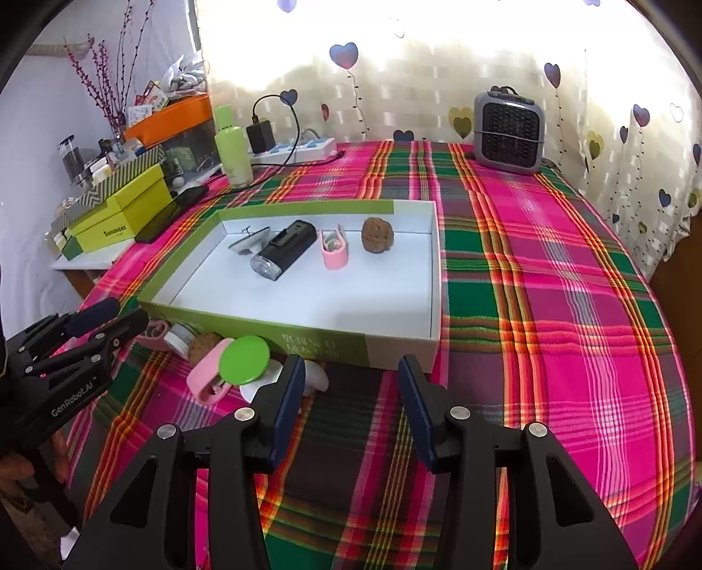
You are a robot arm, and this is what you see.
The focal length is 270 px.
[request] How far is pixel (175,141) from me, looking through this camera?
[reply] 470 millimetres
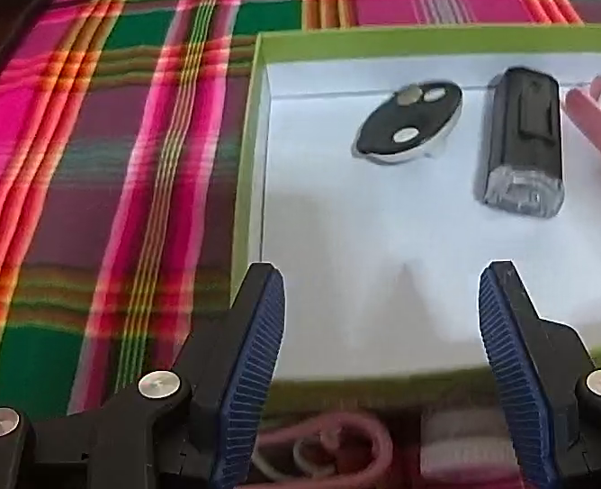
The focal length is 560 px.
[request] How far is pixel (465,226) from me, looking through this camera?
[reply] 194 millimetres
